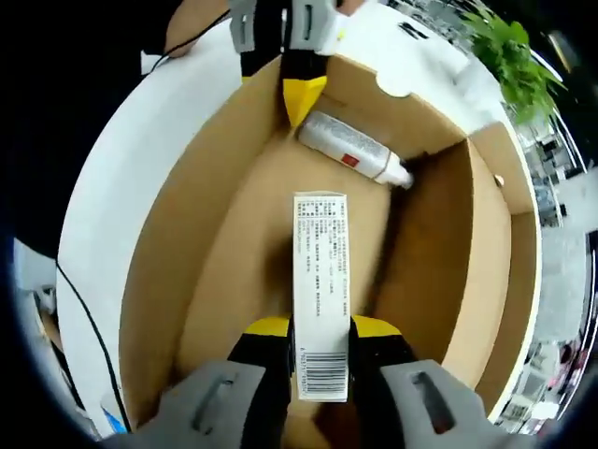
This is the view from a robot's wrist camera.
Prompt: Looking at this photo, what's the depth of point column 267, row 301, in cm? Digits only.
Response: 14.5

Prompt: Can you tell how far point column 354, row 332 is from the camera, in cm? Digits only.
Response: 8.9

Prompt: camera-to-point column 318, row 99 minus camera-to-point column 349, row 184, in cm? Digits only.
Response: -3.5

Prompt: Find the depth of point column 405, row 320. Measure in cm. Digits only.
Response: 12.0

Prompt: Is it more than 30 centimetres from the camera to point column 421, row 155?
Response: Nope.

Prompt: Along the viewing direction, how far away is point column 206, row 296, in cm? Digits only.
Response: 13.5

